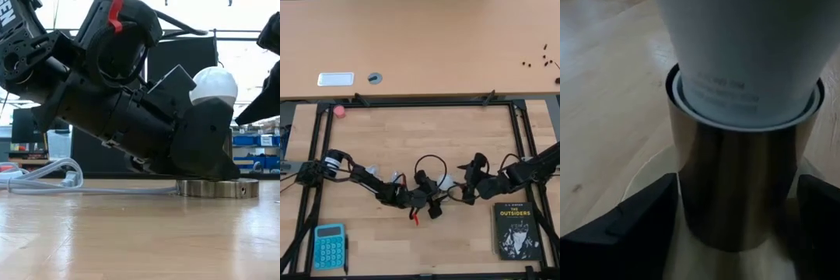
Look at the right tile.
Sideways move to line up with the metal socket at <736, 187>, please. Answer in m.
Left 0.003 meters
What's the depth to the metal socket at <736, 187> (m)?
0.083 meters
